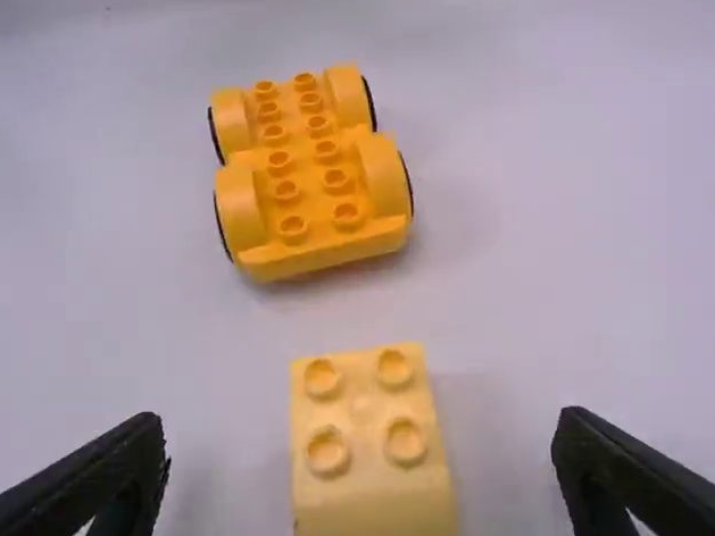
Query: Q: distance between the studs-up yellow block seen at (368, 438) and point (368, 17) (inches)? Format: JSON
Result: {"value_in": 10.0}
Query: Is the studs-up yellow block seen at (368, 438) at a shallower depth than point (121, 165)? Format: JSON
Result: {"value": true}
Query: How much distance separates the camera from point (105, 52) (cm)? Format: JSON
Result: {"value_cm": 26.8}
